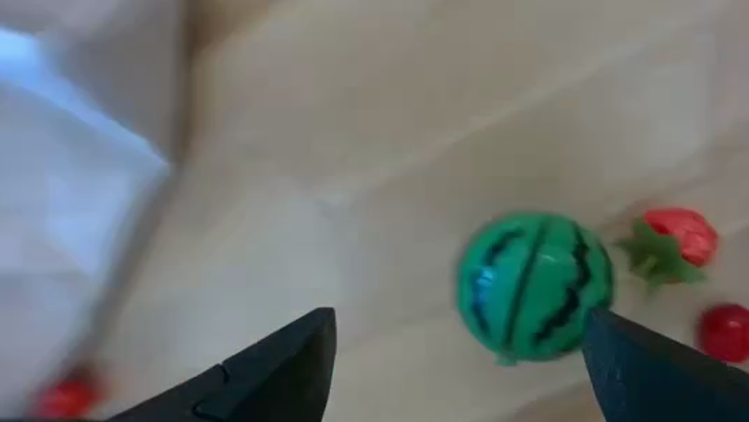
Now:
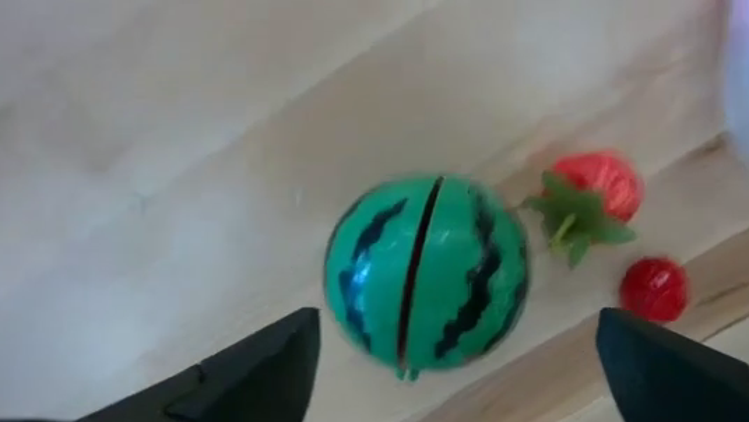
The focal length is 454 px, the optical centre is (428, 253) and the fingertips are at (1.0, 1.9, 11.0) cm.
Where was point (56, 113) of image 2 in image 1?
[288, 141]
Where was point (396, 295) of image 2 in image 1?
[509, 293]
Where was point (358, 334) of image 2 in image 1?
[477, 320]
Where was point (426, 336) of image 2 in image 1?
[528, 327]
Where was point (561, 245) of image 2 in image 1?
[643, 280]
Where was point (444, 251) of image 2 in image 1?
[549, 266]
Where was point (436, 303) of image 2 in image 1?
[539, 302]
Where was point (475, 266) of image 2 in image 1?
[572, 280]
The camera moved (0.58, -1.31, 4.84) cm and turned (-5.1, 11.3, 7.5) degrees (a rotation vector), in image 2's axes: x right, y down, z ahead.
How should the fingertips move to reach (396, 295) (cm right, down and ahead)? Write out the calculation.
Same point in image 1: (509, 293)
Lens distortion: small
With the camera's turn undone = (509, 293) rotated by (5.1, -11.3, -7.5) degrees = (421, 247)
Parallax in y = 247 - 295 = -48 px
Pixels from centre = 247 - 253 = -6 px
Depth = (focal length * move down - pixels from centre * move ahead) / parallax = (454 * (-1.31) - (-6) * 4.84) / (-48) = (-594.74 - (-29.04)) / (-48) = -565.7 / (-48) = 11.8 cm
Right of the camera = (x - centre x) * depth / focal length = (396 - 428) * 11.8 / 454 = -0.8 cm
Down from the camera = (y - centre y) * depth / focal length = (295 - 253) * 11.8 / 454 = 1.1 cm
Offset = (right, down, depth) - fingertips = (-0.8, 1.1, 11.8) - (1.0, 1.9, 11.0) = (-1.8, -0.8, 0.8) cm
Would closing now pinch that exact spot? maybe
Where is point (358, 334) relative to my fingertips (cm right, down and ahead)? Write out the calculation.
Same point in image 1: (477, 320)
Lens distortion: small
With the camera's turn undone = (477, 320) rotated by (5.1, -11.3, -7.5) degrees = (393, 278)
Parallax in y = 278 - 334 = -56 px
Pixels from centre = 278 - 253 = 25 px
Depth = (focal length * move down - pixels from centre * move ahead) / parallax = (454 * (-1.31) - 25 * 4.84) / (-56) = (-594.74 - 121) / (-56) = -715.74 / (-56) = 12.8 cm
Right of the camera = (x - centre x) * depth / focal length = (358 - 428) * 12.8 / 454 = -2.0 cm
Down from the camera = (y - centre y) * depth / focal length = (334 - 253) * 12.8 / 454 = 2.3 cm
Offset = (right, down, depth) - fingertips = (-2.0, 2.3, 12.8) - (1.0, 1.9, 11.0) = (-3.0, 0.4, 1.8) cm
Would closing now pinch that exact spot? no
